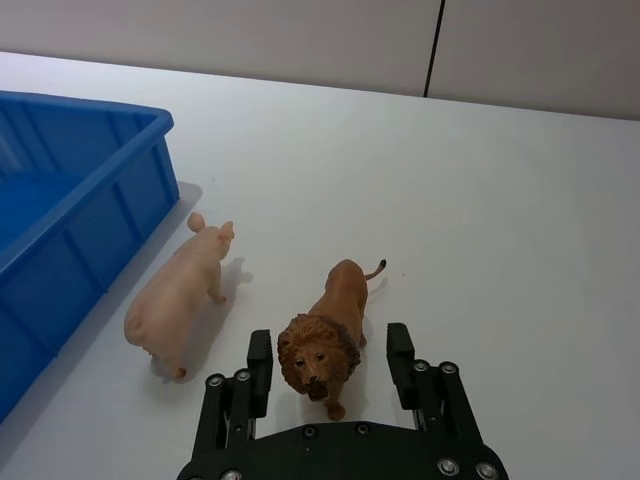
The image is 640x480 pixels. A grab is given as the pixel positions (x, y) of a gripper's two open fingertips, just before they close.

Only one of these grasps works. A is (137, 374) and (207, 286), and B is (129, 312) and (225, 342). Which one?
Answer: B

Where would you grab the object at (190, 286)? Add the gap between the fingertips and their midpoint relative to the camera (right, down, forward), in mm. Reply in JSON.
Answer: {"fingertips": [[104, 340], [221, 366]], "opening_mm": 69, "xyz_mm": [-84, 60, 208]}

